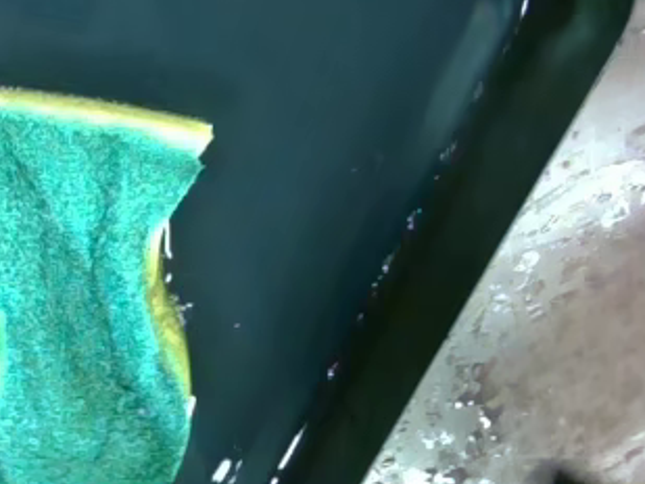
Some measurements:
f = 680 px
(1) Of the spot at [236, 46] and the spot at [635, 405], which lies nearer to the camera? Answer in a sentence.
Solution: Between the spot at [236, 46] and the spot at [635, 405], the one that comes first in depth is the spot at [236, 46].
(2) Camera-wise, the spot at [15, 261] or the spot at [216, 437], which is closer? Answer in a sentence.
Solution: Of the spot at [15, 261] and the spot at [216, 437], the lower depth value goes to the spot at [15, 261].
(3) Camera distance of the spot at [433, 276]? Answer in a sentence.
Solution: The spot at [433, 276] sits 8.5 inches from the camera.
(4) depth of the spot at [351, 341]
Answer in a sentence.
Solution: The depth of the spot at [351, 341] is 9.2 inches.
(5) How far is the spot at [278, 391] from me, looking through this camera? Answer in a sentence.
Solution: The z-distance from the camera to the spot at [278, 391] is 9.3 inches.
